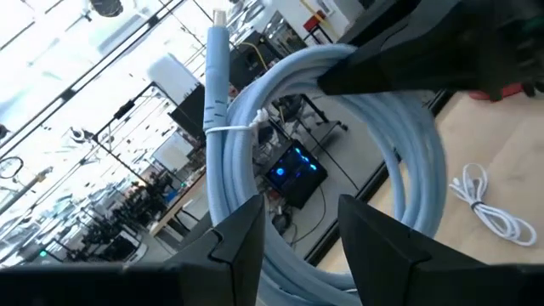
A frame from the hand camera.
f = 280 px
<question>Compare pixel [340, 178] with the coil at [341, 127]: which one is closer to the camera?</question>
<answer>pixel [340, 178]</answer>
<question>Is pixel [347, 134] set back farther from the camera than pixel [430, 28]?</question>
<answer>yes</answer>
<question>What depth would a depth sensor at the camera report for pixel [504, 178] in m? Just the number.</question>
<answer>0.34</answer>
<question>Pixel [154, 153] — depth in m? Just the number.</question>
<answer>3.36</answer>
